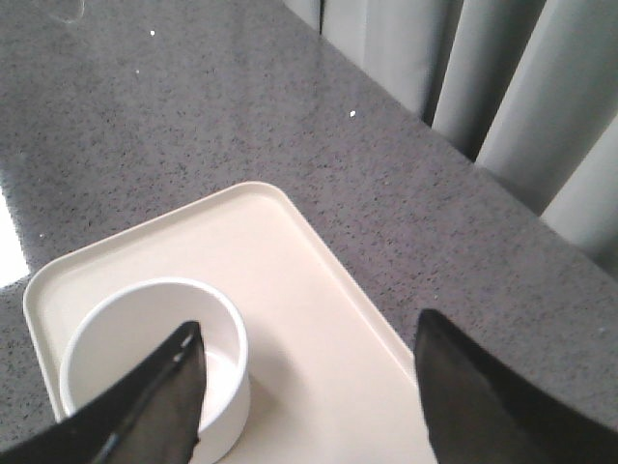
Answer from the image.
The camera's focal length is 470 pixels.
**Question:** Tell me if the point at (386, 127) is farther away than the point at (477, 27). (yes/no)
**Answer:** Yes

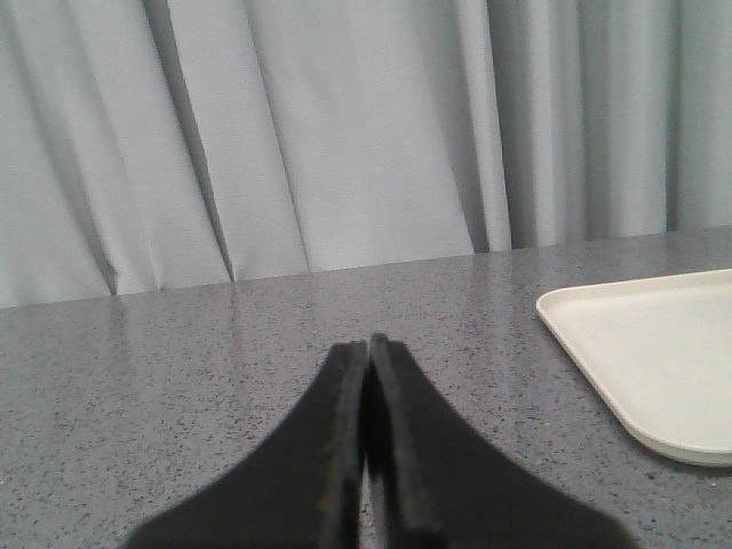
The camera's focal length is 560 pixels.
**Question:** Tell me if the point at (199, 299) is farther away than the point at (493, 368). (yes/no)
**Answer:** Yes

